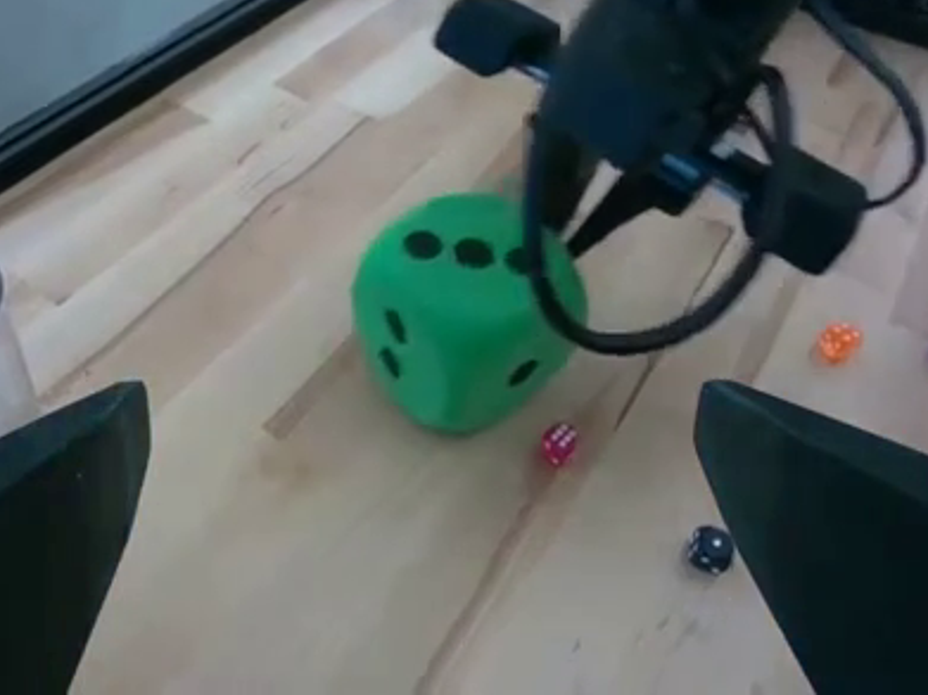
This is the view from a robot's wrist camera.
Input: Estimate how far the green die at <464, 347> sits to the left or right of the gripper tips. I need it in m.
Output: 0.030 right
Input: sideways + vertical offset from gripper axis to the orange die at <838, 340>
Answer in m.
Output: 0.228 right, then 0.105 down
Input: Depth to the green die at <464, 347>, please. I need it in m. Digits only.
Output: 0.297
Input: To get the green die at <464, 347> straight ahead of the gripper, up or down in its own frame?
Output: down
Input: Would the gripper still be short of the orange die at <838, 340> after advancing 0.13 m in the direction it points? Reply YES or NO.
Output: YES
